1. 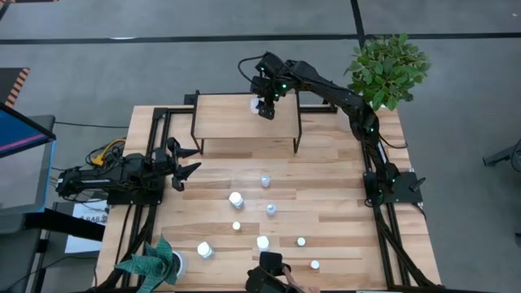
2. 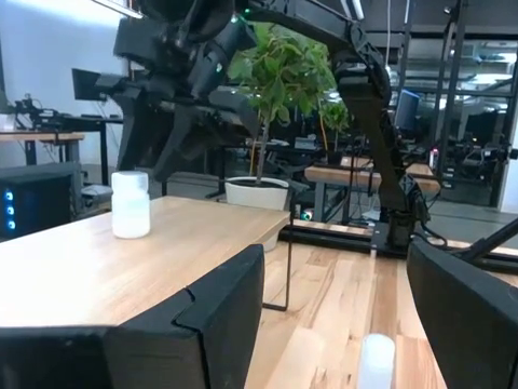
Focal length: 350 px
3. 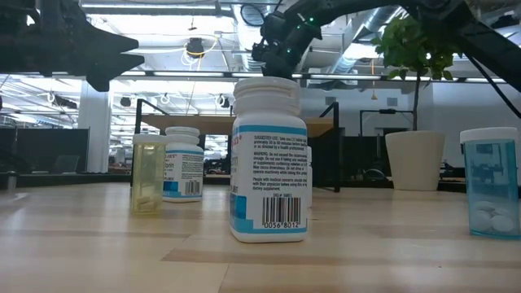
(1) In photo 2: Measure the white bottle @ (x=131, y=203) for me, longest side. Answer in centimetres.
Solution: Best guess, 6.3cm.
